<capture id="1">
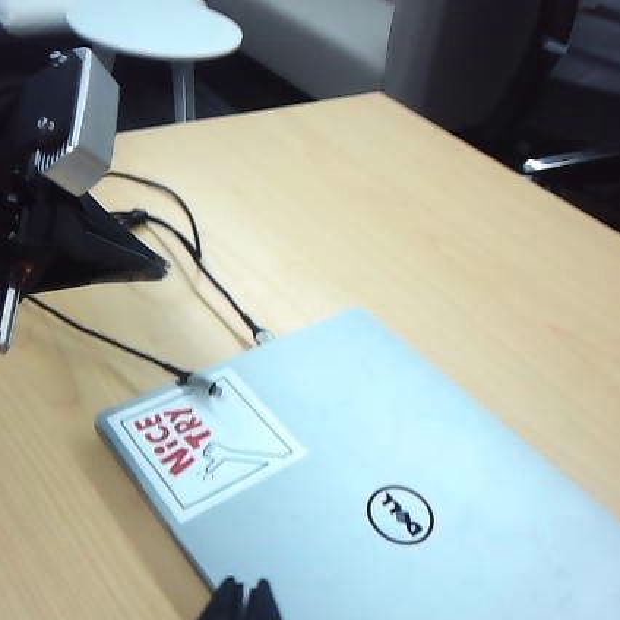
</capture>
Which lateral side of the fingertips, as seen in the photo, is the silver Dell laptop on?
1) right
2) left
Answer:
1
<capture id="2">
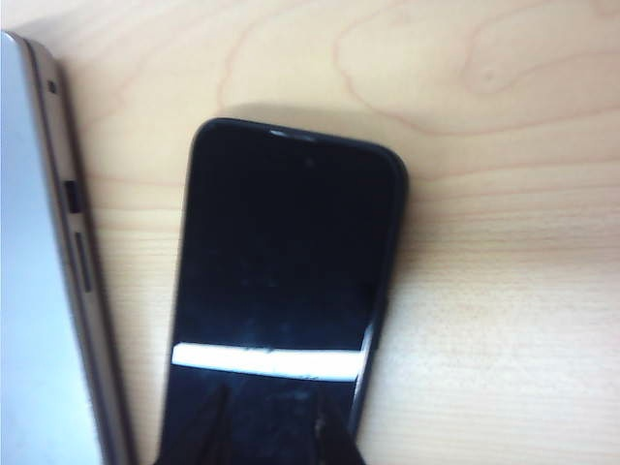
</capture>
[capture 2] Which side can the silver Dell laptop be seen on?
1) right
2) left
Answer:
2
